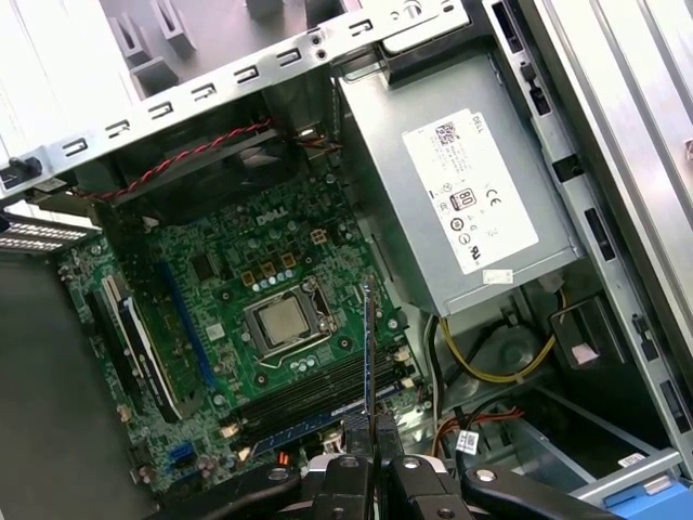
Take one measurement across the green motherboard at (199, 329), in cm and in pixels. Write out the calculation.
True size ≈ 24.1 cm
Edge pixels: (101, 366), (375, 266)
Size in the image = sqrt((375 - 101)^2 + (366 - 266)^2) = 292 px
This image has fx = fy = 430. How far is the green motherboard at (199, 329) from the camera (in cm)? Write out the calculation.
Depth = focal length * true size / size in the image = 430 * 24.1 / 292 = 35.5 cm
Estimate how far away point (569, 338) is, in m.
0.222
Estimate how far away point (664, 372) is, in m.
0.207
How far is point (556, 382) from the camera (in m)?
0.355
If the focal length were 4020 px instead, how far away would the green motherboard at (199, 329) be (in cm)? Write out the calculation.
Depth = focal length * true size / size in the image = 4020 * 24.1 / 292 = 331.8 cm
